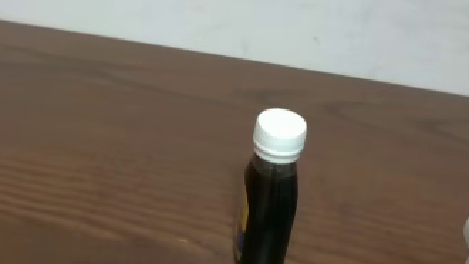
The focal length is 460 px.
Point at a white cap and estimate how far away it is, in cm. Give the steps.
Pixel: (280, 127)
Edges: (274, 162), (284, 110)
Size in the image = sqrt((284 - 274)^2 + (162 - 110)^2) = 53 px
Physical size: about 3.2 cm
Distance = focal length * physical size / size in the image = 460 * 3.2 / 53 = 27.8 cm
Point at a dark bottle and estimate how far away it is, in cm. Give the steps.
Pixel: (272, 178)
Edges: (245, 190), (295, 198)
Size in the image = sqrt((295 - 245)^2 + (198 - 190)^2) = 51 px
Physical size: about 3.1 cm
Distance = focal length * physical size / size in the image = 460 * 3.1 / 51 = 28.0 cm
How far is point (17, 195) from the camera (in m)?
0.349
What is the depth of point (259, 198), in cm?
27.7
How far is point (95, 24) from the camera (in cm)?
62.1
